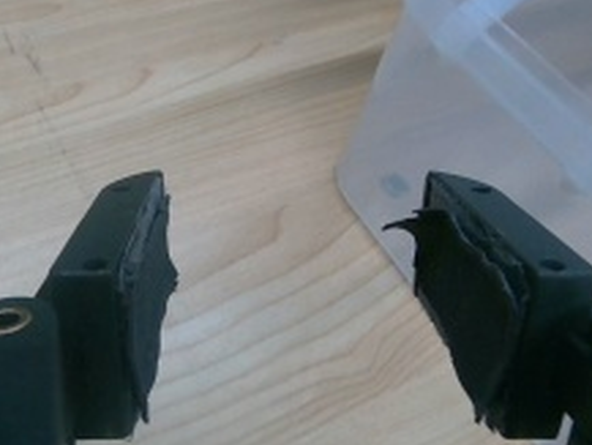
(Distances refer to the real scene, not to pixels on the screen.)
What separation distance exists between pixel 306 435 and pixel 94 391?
129 mm

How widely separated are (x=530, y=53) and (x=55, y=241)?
168mm

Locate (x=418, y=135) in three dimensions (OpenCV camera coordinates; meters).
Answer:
(0.043, -0.031, 0.214)

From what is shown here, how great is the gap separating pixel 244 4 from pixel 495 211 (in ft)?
0.873

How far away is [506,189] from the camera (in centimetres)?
19.0

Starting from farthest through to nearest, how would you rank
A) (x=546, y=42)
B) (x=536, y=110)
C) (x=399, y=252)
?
(x=546, y=42), (x=399, y=252), (x=536, y=110)

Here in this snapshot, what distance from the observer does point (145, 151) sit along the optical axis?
24.9 cm

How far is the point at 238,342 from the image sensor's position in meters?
0.208

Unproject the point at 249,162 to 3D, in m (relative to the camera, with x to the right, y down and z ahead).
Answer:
(-0.021, -0.026, 0.259)

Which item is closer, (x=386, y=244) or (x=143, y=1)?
(x=386, y=244)

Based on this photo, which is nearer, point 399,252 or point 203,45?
point 399,252

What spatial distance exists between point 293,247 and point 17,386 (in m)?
0.180

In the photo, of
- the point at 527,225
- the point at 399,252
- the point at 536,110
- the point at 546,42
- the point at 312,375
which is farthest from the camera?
the point at 546,42

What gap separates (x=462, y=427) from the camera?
0.211 m

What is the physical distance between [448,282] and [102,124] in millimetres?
194

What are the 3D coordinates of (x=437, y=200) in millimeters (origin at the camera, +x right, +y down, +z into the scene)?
(25, -4, 108)

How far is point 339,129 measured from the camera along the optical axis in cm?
28.5

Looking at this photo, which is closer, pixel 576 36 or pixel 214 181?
pixel 214 181

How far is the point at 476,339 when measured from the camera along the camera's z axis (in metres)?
0.091

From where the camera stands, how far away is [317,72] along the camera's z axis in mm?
307

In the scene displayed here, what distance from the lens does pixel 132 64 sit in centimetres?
27.8

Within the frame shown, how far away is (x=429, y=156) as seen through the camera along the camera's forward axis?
21.3 cm

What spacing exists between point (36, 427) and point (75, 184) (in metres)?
0.189
